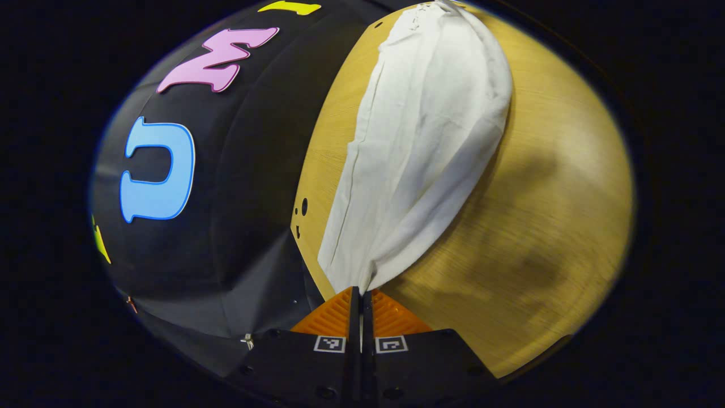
(1) Could you work out the distance between point 265,184 and point 230,131 in millimeters? Leave out the unit.
Solution: 230
(2) Based on this photo, what's the distance between point 454,109 and point 448,216 in millimeters? Leave out the unit.
Solution: 121
(3) From the camera's point of view, how much farther is point 227,170 than point 448,216 in millimeters? Leave out the unit.
Solution: 261
(4) distance from camera to point 413,338 in millimeters? Leave out the unit.
Solution: 65
(5) Note to self: check how much farther point 275,164 is from the camera than point 454,109. Report lengths in millimeters. Leave out the unit.
Solution: 384
(6) Work out which of point 265,184 and point 230,131 is closer to the camera.
Solution: point 230,131
